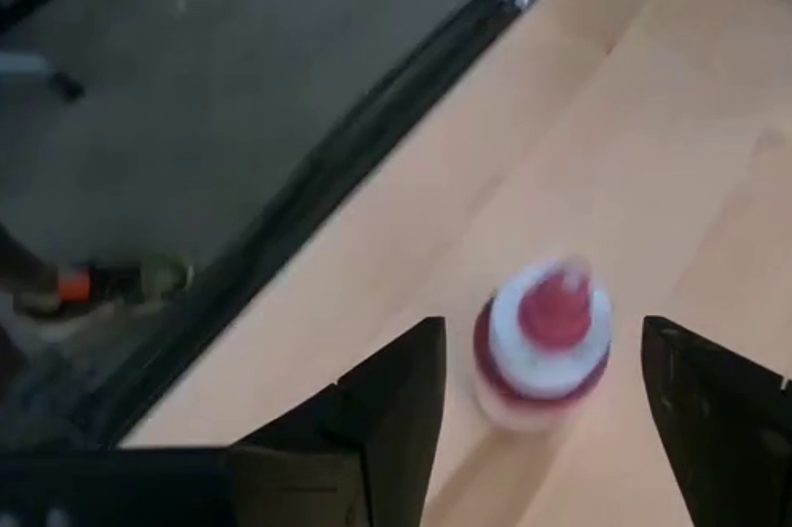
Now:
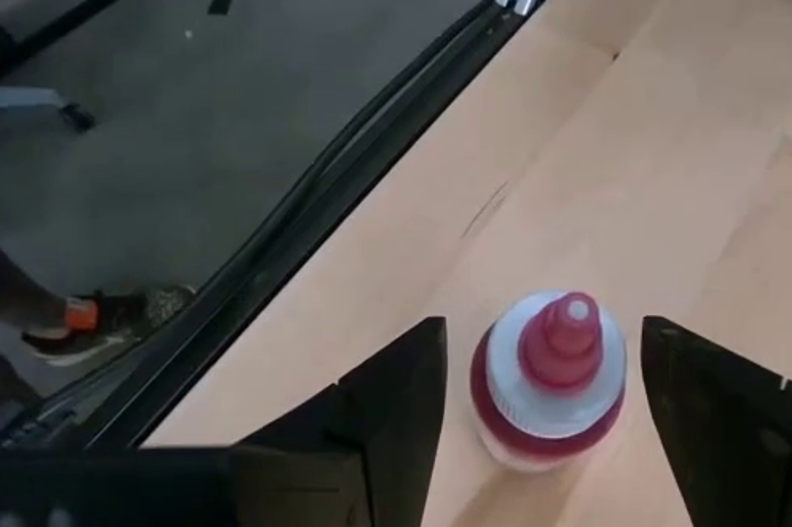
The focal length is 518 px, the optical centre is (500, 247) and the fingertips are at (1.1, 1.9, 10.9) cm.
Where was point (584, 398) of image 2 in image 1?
[574, 355]
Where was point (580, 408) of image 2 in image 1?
[571, 363]
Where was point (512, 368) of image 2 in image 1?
[512, 328]
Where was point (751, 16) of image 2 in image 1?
[744, 8]
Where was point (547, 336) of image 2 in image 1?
[545, 298]
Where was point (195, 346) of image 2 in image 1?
[198, 323]
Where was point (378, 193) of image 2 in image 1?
[382, 172]
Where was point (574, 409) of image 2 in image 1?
[565, 364]
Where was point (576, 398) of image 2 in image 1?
[567, 355]
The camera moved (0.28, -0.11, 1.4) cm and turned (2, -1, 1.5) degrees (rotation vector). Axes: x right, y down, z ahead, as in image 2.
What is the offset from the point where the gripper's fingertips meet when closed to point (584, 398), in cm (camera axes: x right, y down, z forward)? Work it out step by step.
In image 1: (574, 355)
Lens distortion: small
Corrected for the turn = (574, 355) rotated by (-2, 1, -1.5) degrees = (587, 372)
Disparity in y = 372 - 398 = -26 px
Pixels from centre = 372 - 247 = 125 px
Depth = (focal length * move down - pixels from centre * move ahead) / disparity = (518 * (-0.11) - 125 * 1.4) / (-26) = (-56.98 - 175) / (-26) = -231.98 / (-26) = 8.9 cm
Right of the camera = (x - centre x) * depth / focal length = (584 - 500) * 8.9 / 518 = 1.4 cm
Down from the camera = (y - centre y) * depth / focal length = (398 - 247) * 8.9 / 518 = 2.6 cm
From the fingertips = (right, down, depth) - fingertips = (1.4, 2.6, 8.9) - (1.1, 1.9, 10.9) = (0.3, 0.7, -2.0) cm
Between the fingers? yes
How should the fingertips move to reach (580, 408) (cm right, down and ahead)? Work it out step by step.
In image 1: (571, 363)
Lens distortion: small
Corrected for the turn = (571, 363) rotated by (-2, 1, -1.5) degrees = (584, 380)
Disparity in y = 380 - 408 = -28 px
Pixels from centre = 380 - 247 = 133 px
Depth = (focal length * move down - pixels from centre * move ahead) / disparity = (518 * (-0.11) - 133 * 1.4) / (-28) = (-56.98 - 186.2) / (-28) = -243.18 / (-28) = 8.7 cm
Right of the camera = (x - centre x) * depth / focal length = (580 - 500) * 8.7 / 518 = 1.3 cm
Down from the camera = (y - centre y) * depth / focal length = (408 - 247) * 8.7 / 518 = 2.7 cm
From the fingertips = (right, down, depth) - fingertips = (1.3, 2.7, 8.7) - (1.1, 1.9, 10.9) = (0.2, 0.8, -2.2) cm
Between the fingers? yes
